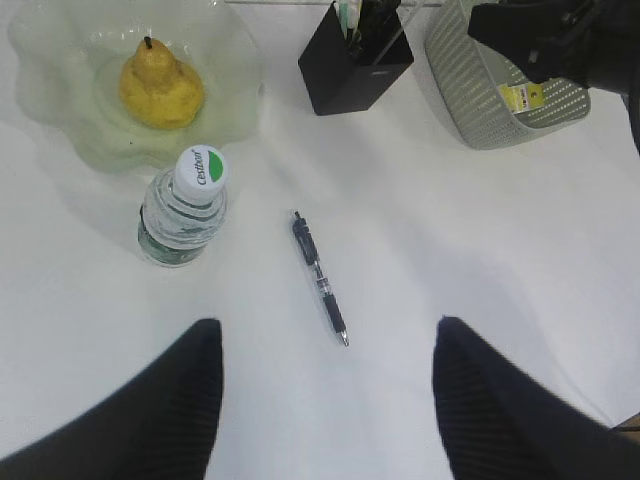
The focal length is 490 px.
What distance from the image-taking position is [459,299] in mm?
575

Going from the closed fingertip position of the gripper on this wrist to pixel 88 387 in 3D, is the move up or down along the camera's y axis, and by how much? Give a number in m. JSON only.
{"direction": "down", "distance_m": 0.102}

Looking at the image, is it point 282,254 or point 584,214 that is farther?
point 584,214

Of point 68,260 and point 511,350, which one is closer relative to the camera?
point 68,260

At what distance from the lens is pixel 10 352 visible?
0.391 meters

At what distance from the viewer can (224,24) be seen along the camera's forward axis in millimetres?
499

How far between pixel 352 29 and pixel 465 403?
489mm

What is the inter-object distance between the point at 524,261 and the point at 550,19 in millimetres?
379

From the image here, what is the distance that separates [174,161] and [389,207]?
9.64 inches

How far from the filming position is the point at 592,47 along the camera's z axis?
319 mm

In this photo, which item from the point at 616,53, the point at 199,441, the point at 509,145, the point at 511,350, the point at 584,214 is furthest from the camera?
the point at 584,214

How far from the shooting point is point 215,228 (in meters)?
0.373

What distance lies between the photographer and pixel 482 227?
0.620 meters

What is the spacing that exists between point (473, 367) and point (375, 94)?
1.643 feet

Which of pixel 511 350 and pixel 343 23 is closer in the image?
pixel 343 23

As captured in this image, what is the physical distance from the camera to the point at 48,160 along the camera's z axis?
0.443 metres

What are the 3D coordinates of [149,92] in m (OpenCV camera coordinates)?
(-0.152, -0.116, 0.437)

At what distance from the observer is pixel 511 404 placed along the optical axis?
8.1cm

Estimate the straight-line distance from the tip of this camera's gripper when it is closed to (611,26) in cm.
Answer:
29.5

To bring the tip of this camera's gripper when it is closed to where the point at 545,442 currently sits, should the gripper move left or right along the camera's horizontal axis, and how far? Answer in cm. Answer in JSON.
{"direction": "right", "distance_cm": 2.9}

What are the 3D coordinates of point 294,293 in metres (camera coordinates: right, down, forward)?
(-0.027, 0.071, 0.497)

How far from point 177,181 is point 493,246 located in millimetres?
438

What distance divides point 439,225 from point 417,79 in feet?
0.658

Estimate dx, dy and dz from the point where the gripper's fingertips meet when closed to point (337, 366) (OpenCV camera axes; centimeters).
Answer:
(1.4, 11.2, 37.3)

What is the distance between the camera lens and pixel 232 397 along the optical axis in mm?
446

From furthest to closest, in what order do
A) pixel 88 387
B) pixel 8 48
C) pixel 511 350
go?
pixel 511 350 → pixel 8 48 → pixel 88 387

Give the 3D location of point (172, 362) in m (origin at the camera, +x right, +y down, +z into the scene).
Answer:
(-0.028, 0.026, 0.094)
